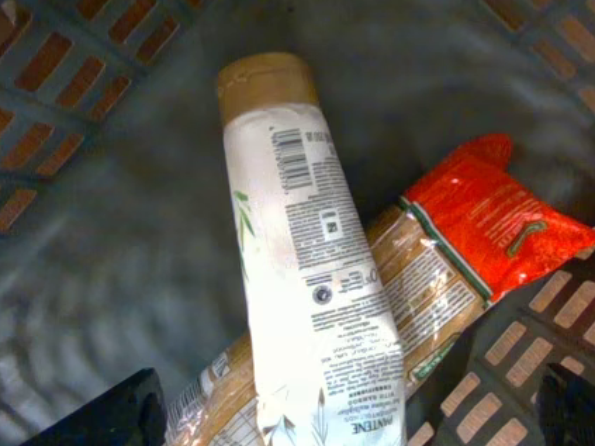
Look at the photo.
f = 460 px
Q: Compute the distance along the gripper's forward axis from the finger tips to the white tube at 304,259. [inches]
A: 4.0 inches from the fingertips.
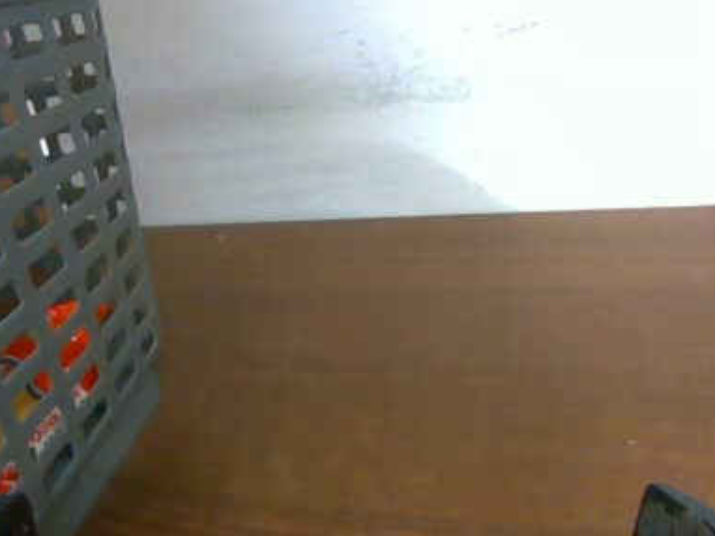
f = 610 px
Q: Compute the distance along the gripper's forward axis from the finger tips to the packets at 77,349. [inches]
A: 7.7 inches from the fingertips.
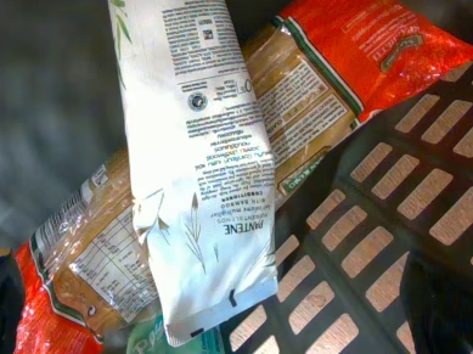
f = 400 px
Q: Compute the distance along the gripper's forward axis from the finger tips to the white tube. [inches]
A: 3.4 inches from the fingertips.
